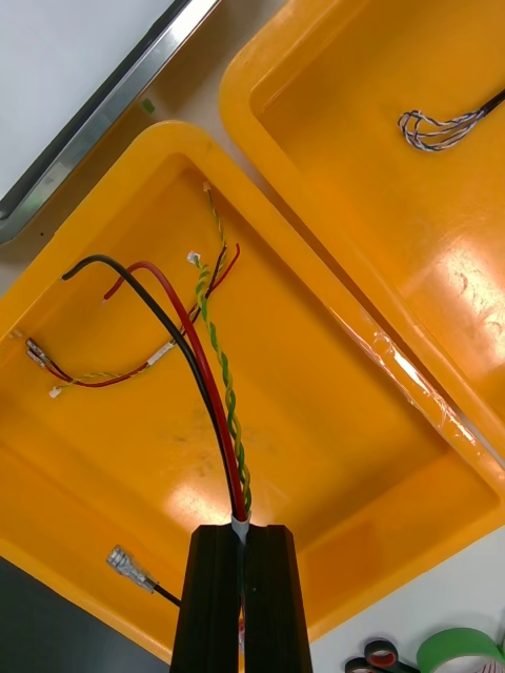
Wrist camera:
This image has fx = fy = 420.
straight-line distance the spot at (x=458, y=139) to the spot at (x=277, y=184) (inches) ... 5.3
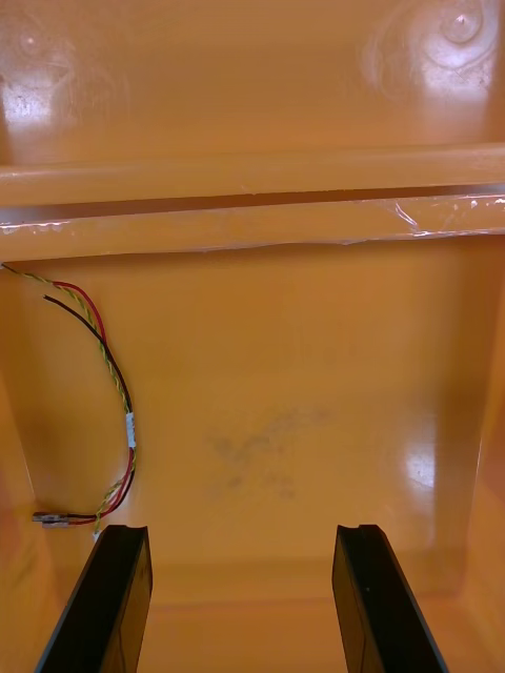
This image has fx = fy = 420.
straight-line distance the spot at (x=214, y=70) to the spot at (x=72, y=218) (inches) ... 4.2
